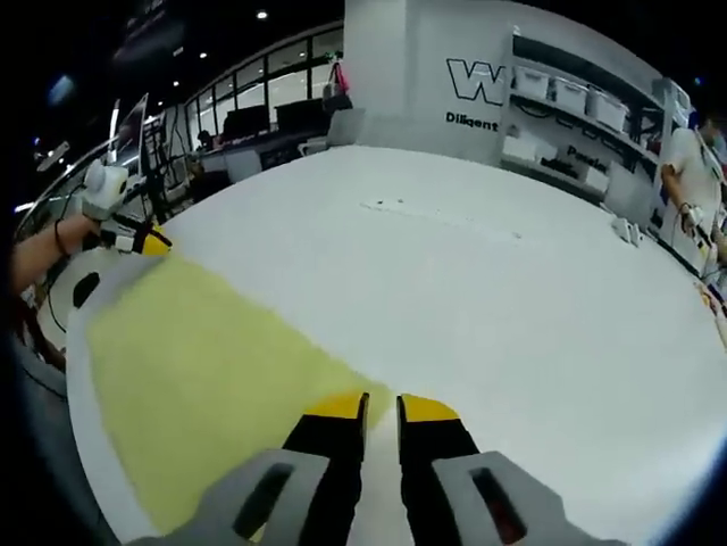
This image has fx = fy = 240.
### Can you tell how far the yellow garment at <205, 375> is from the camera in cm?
14.3 cm

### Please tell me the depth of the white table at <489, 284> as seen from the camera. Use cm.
23.2 cm

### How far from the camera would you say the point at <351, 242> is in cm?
28.9 cm

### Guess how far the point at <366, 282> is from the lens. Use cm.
23.2 cm

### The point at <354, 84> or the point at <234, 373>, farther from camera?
The point at <354, 84>

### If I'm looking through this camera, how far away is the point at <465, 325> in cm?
19.2 cm

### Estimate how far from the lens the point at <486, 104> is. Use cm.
165.1 cm

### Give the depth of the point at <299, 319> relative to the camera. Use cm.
19.6 cm

